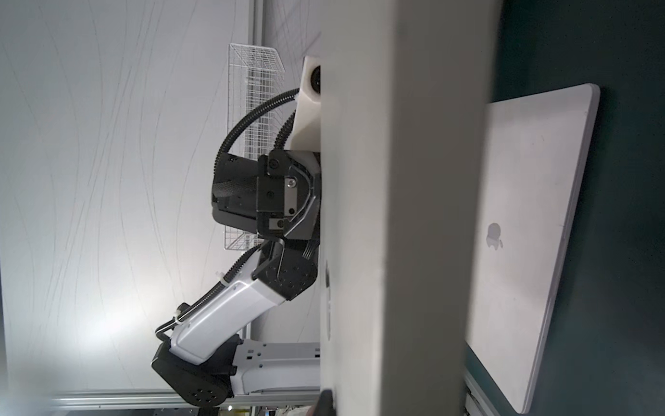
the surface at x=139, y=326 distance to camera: 0.817 m.
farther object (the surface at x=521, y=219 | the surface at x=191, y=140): The surface at x=191, y=140.
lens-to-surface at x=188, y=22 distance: 0.730 m.
